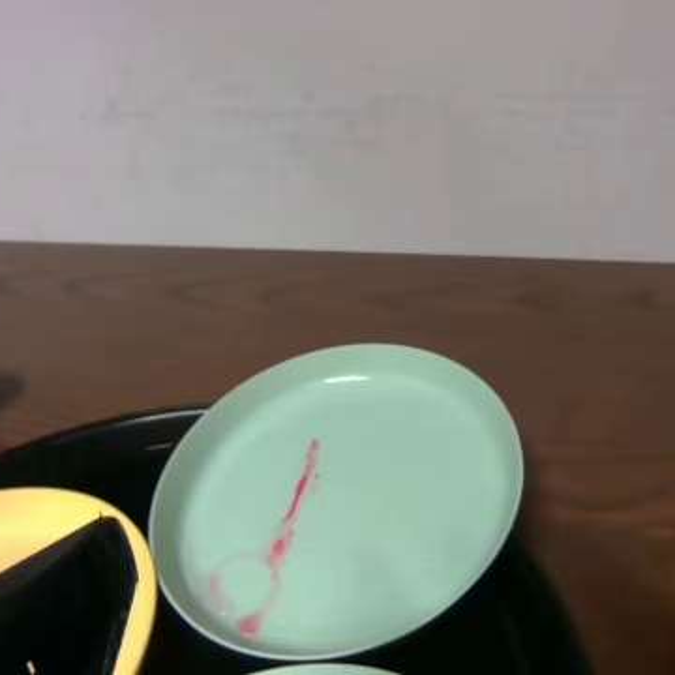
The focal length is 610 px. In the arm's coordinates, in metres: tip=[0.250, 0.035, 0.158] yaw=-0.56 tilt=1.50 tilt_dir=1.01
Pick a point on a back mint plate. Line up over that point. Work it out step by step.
Back mint plate: pixel (336, 495)
Going straight down, the gripper lands: below the image
Gap right in the image ~ -0.044 m
Gap up in the image ~ 0.167 m
Image right, in the arm's axes = (cos(yaw), sin(yaw)) = (cos(-0.56), sin(-0.56)) = (0.847, -0.531)
Image up, in the arm's axes = (-sin(yaw), cos(yaw)) = (0.531, 0.847)
Move = gap right * image right + gap up * image up = -0.044 * (0.847, -0.531) + 0.167 * (0.531, 0.847) = (0.051, 0.165) m
New position = tip + move = (0.250, 0.035) + (0.051, 0.165) = (0.301, 0.200) m
Distance to move = sqrt(0.051**2 + 0.165**2) = 0.173 m
Lined up already (within 0.02 m)? 0.173 >= 0.02, so no
